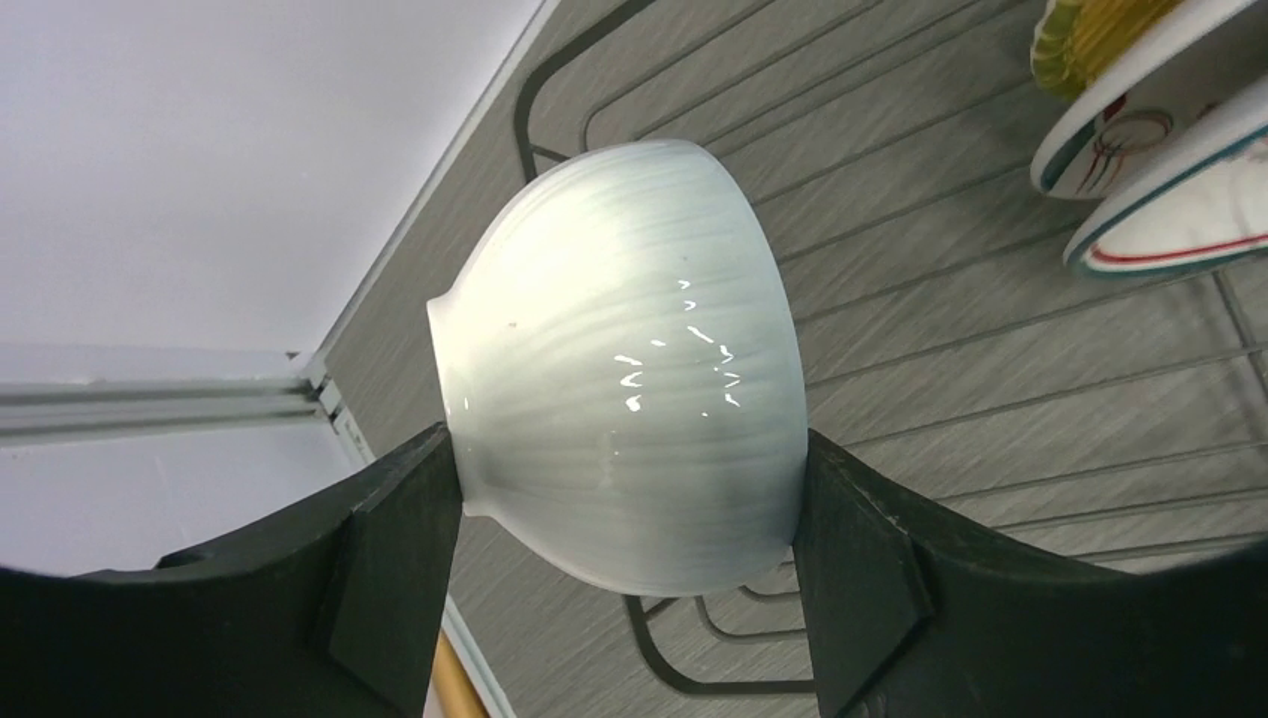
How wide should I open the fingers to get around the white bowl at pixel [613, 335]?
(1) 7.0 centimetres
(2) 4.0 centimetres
1
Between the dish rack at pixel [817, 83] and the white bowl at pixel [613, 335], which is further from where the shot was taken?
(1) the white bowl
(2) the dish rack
2
